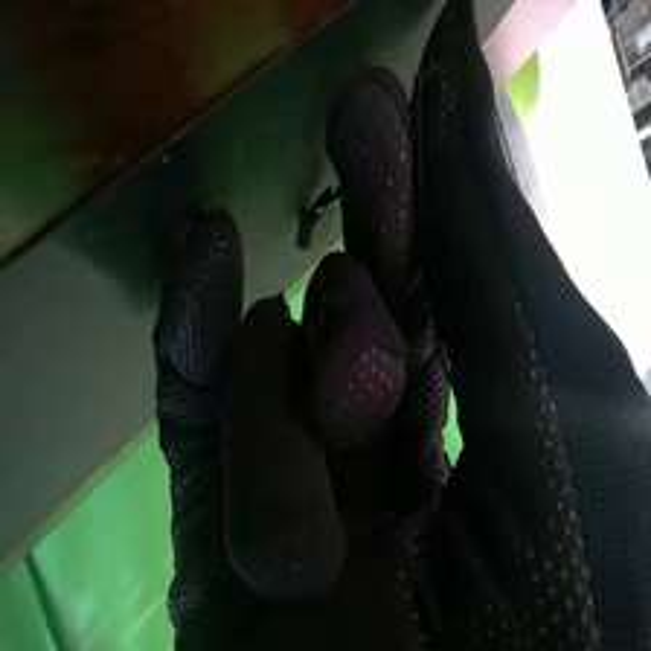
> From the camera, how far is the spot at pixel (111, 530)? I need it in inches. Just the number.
45.9
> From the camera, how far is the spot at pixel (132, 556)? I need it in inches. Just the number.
46.1
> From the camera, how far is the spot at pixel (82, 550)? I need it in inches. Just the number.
44.9
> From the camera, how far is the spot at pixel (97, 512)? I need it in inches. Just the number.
45.6
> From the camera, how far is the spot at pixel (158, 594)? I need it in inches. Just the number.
46.8
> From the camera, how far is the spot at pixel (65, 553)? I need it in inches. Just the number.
44.4
